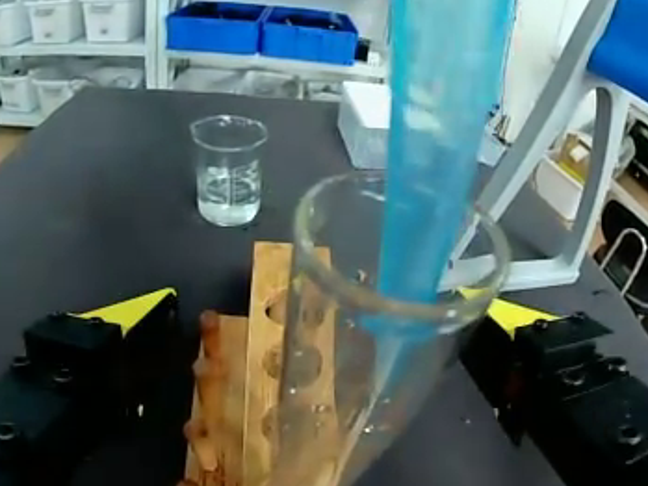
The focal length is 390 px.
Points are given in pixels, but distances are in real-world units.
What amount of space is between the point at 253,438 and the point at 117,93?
594 millimetres

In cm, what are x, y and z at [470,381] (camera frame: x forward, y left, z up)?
(25.3, -10.1, -10.2)

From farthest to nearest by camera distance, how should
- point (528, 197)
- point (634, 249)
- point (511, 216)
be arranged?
point (634, 249)
point (528, 197)
point (511, 216)

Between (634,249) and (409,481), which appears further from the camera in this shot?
(634,249)

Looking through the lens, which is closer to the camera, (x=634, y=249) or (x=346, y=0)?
(x=634, y=249)

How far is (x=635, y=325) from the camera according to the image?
29.3cm

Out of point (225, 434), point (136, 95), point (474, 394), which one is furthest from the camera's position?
point (136, 95)

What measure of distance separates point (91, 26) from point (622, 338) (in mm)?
2083

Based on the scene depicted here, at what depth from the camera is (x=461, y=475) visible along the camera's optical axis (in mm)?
198

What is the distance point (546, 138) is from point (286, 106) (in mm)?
432

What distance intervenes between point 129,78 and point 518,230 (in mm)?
1924

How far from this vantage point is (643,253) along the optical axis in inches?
30.31

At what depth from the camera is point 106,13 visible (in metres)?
1.37

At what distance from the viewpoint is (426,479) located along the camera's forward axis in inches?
7.73

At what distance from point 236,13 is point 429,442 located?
2.12 metres

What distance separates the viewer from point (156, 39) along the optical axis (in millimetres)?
1469

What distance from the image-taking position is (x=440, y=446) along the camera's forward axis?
0.703 ft

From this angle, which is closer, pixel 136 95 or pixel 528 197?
pixel 528 197

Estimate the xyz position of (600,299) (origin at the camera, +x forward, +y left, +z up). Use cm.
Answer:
(32.1, -27.4, -7.3)

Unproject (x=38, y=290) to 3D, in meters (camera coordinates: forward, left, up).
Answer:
(0.248, 0.221, -0.050)

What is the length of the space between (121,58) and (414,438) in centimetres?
212.9

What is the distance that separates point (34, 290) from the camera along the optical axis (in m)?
0.25

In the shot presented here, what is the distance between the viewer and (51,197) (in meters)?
0.33
